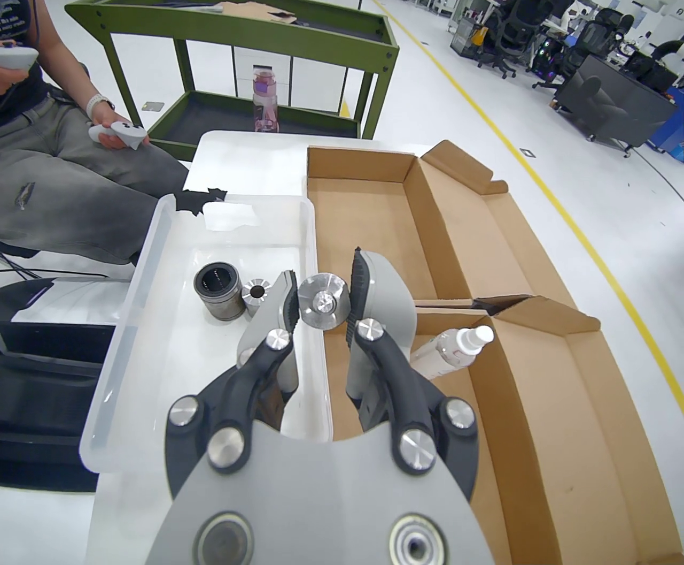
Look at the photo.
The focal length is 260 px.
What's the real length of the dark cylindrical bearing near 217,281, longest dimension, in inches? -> 3.1 in
